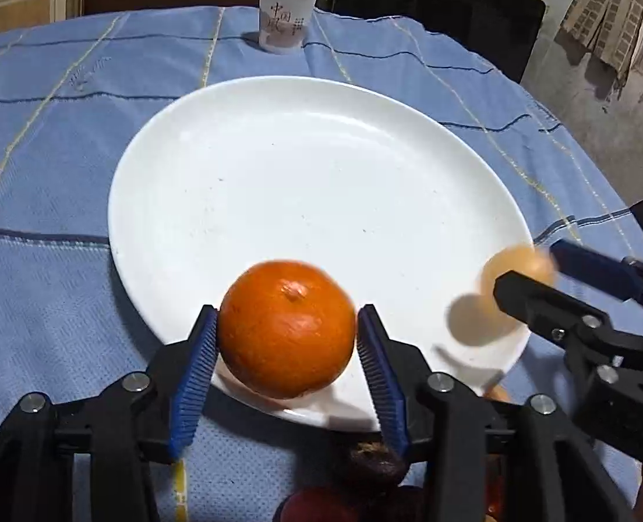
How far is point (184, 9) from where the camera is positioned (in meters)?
0.41

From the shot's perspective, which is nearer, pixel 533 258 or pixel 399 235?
pixel 533 258

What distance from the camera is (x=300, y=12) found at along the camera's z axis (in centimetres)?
32.8

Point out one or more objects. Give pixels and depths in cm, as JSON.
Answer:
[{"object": "paper cup", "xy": [287, 15], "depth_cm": 32.7}, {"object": "white plate", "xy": [293, 169], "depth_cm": 23.6}]

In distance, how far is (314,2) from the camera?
1.078ft

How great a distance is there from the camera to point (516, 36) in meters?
1.20

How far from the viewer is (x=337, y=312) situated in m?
0.11

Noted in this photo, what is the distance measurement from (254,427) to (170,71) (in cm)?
32.8

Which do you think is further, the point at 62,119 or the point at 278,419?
the point at 62,119

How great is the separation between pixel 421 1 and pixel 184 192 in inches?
51.02

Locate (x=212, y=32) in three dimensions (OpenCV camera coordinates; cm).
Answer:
(-13.5, -29.1, 37.5)

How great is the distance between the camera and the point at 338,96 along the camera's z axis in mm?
266

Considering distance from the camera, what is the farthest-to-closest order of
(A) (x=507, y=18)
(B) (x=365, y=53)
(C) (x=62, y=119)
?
(A) (x=507, y=18)
(B) (x=365, y=53)
(C) (x=62, y=119)

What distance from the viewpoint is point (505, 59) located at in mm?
1288

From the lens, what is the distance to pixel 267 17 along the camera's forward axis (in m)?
0.33

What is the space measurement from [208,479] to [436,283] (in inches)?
6.37

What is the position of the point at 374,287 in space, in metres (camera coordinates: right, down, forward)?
(0.029, 0.015, 0.198)

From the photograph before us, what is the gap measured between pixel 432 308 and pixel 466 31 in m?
1.44
